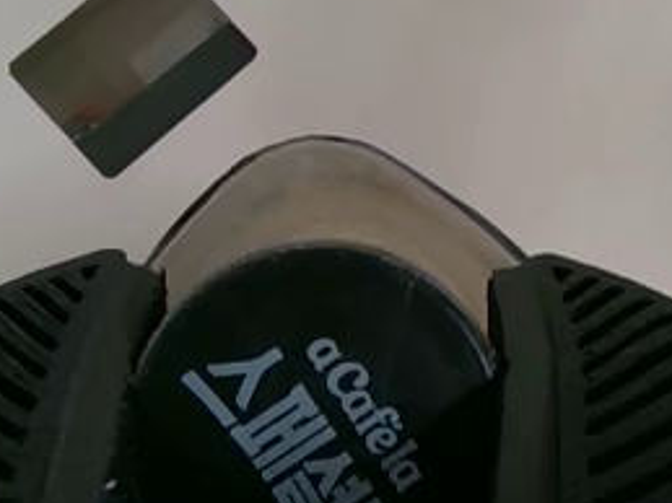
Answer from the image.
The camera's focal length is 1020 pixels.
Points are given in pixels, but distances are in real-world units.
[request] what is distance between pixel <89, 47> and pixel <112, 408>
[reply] The distance is about 9.5 inches.
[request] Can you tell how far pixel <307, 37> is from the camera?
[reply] The depth is 12.4 inches.
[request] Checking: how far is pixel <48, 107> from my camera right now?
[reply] I'd estimate 12.4 inches.
